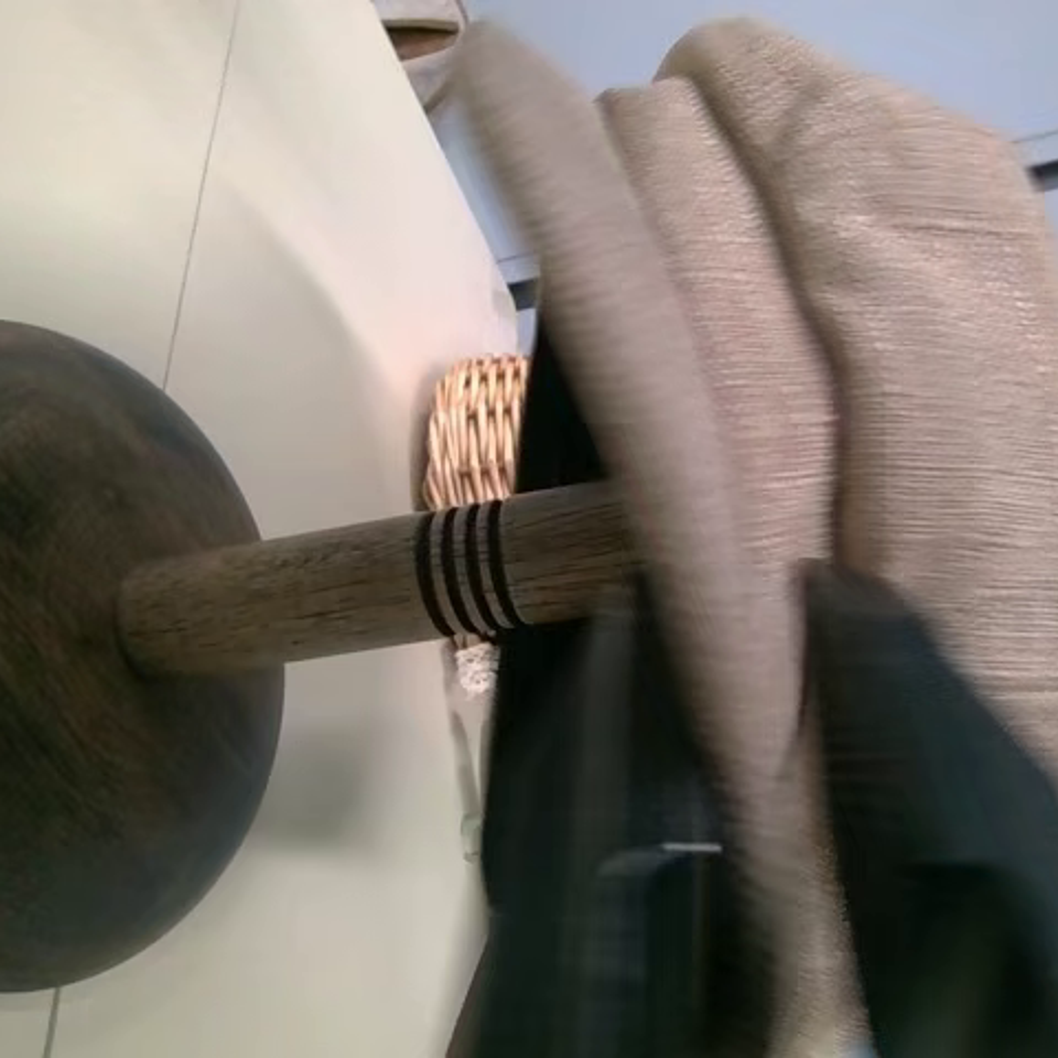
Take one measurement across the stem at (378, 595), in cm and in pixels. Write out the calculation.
Real span ~ 2.1 cm
Edge pixels: (366, 523), (388, 647)
Apparent span = sqrt((388 - 366)**2 + (647 - 523)**2) = 126 px
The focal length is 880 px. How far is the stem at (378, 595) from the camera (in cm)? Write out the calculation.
Depth = focal length * real span / apparent span = 880 * 2.1 / 126 = 14.7 cm
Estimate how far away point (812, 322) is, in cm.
11.1
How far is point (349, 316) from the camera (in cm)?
41.2
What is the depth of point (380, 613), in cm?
14.0
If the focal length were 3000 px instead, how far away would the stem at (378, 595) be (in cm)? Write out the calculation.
Depth = focal length * real span / apparent span = 3000 * 2.1 / 126 = 50.0 cm
